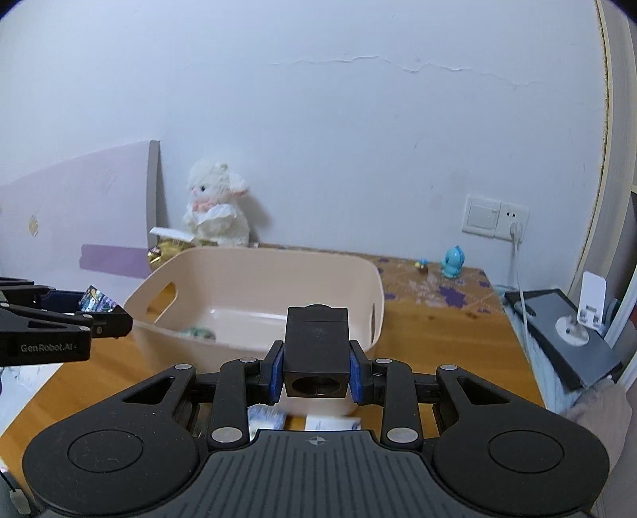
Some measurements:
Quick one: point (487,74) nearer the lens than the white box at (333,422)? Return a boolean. false
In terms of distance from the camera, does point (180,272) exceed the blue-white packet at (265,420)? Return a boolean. true
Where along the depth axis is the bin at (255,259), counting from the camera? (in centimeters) Looks like 42.9 centimeters.
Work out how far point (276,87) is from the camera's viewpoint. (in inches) Looks like 21.5 inches.
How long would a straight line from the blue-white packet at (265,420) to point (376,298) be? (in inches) 7.4 inches
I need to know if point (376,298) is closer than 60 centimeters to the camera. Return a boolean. true
